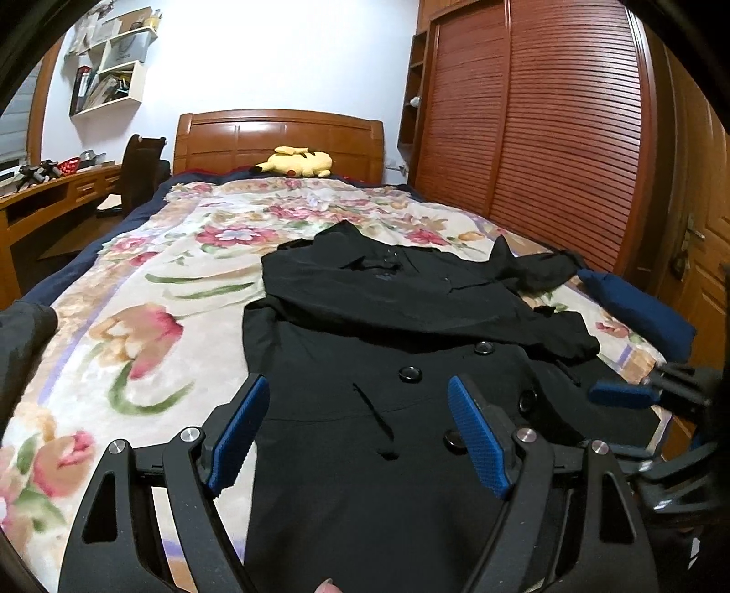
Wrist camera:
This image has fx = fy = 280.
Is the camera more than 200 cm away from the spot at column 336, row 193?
No

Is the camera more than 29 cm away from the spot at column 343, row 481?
No

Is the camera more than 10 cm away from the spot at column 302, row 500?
Yes

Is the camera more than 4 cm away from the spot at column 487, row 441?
Yes

